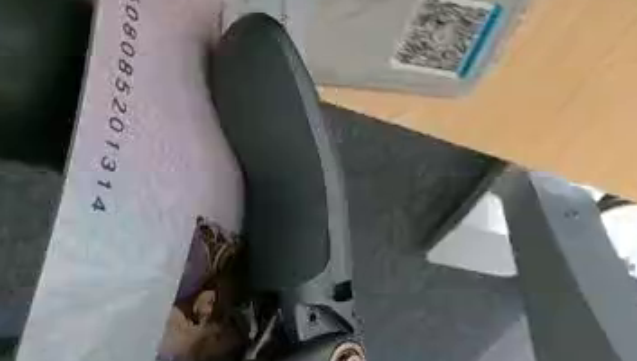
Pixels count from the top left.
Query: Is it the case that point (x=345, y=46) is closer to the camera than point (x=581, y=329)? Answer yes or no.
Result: Yes
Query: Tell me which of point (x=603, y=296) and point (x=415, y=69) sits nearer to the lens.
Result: Point (x=415, y=69)
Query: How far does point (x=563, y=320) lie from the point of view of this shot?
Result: 4.2 feet
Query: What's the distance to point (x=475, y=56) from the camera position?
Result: 0.7 feet
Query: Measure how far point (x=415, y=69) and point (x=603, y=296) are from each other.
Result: 4.0 feet
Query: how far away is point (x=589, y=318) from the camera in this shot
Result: 4.1 feet
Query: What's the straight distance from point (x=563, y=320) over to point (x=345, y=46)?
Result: 3.9 feet
